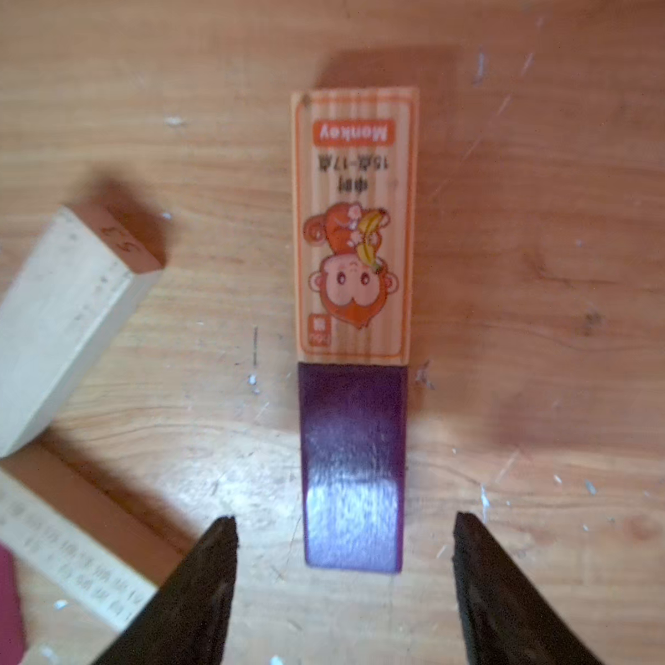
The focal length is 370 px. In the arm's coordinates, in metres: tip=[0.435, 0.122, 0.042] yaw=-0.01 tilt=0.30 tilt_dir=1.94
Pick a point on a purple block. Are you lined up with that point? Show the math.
Purple block: at (353, 460)
Spot straight below the gripper: (351, 518)
Error right in the picture ≈ 0.001 m
Error up in the picture ≈ 0.016 m
Picture right, in the arm's axes = (cos(yaw), sin(yaw)) = (cos(-0.01), sin(-0.01)) = (1.000, -0.010)
Picture up, in the arm's axes = (-sin(yaw), cos(yaw)) = (0.010, 1.000)
Move = error right * picture right + error up * picture up = 0.001 * (1.000, -0.010) + 0.016 * (0.010, 1.000) = (0.001, 0.016) m
Target = tip + move = (0.435, 0.122) + (0.001, 0.016) = (0.436, 0.138) m
Length of the move = sqrt(0.001^2 + 0.016^2) = 0.016 m
Lined up (within 0.02 m)? 0.016 < 0.02, so yes
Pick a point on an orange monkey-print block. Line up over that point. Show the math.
Orange monkey-print block: at (354, 225)
Spot straight below the gripper: (351, 518)
Error right in the picture ≈ 0.000 m
Error up in the picture ≈ 0.072 m
Picture right, in the arm's axes = (cos(yaw), sin(yaw)) = (cos(-0.01), sin(-0.01)) = (1.000, -0.010)
Picture up, in the arm's axes = (-sin(yaw), cos(yaw)) = (0.010, 1.000)
Move = error right * picture right + error up * picture up = 0.000 * (1.000, -0.010) + 0.072 * (0.010, 1.000) = (0.001, 0.072) m
Target = tip + move = (0.435, 0.122) + (0.001, 0.072) = (0.436, 0.194) m
Length of the move = sqrt(0.001^2 + 0.072^2) = 0.072 m
Lined up before the move (within 0.02 m)? 0.072 >= 0.02, so no
